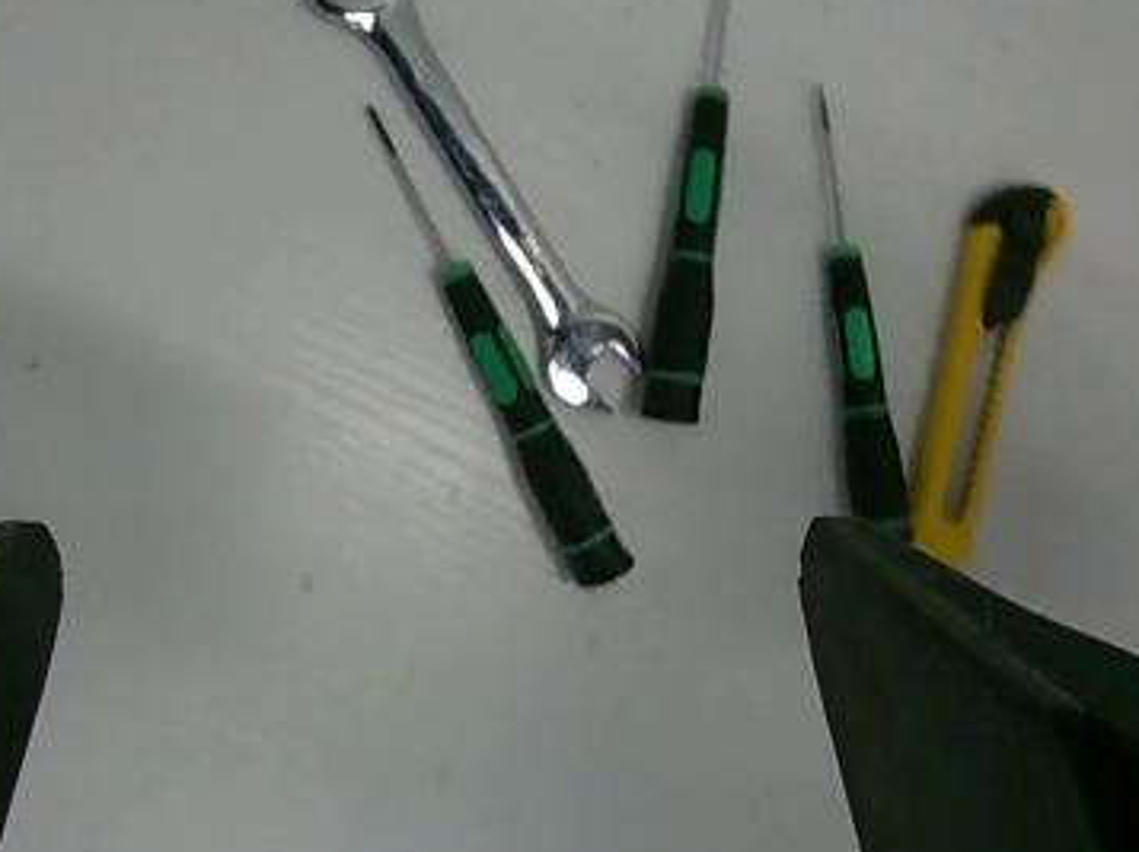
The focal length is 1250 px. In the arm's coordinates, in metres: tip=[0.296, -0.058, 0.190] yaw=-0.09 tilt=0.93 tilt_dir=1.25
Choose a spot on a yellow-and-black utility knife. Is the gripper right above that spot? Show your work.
Yellow-and-black utility knife: at (984, 384)
Spot straight below the gripper: (243, 474)
Offset right in the image ~ 0.231 m
Offset up in the image ~ 0.025 m
Image right, in the arm's axes = (cos(yaw), sin(yaw)) = (cos(-0.09), sin(-0.09)) = (0.996, -0.090)
Image up, in the arm's axes = (-sin(yaw), cos(yaw)) = (0.090, 0.996)
Move = offset right * image right + offset up * image up = 0.231 * (0.996, -0.090) + 0.025 * (0.090, 0.996) = (0.232, 0.004) m
Goal = tip + move = (0.296, -0.058) + (0.232, 0.004) = (0.528, -0.054) m
Length of the move = sqrt(0.232**2 + 0.004**2) = 0.232 m
Lined up (within 0.02 m)? 0.232 >= 0.02, so no
